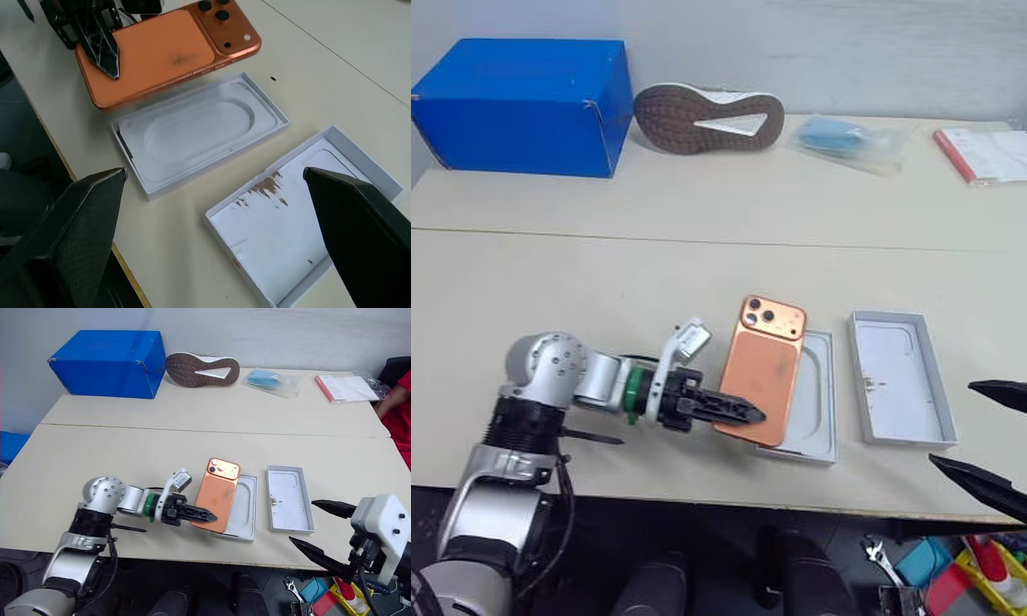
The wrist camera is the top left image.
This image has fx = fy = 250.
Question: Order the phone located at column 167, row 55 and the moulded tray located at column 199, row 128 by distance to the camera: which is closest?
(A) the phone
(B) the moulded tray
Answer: (A) the phone

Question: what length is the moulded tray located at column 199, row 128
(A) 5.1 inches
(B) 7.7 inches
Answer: (B) 7.7 inches

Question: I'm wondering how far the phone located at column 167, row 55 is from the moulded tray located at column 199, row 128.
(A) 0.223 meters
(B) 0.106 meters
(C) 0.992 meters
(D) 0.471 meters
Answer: (B) 0.106 meters

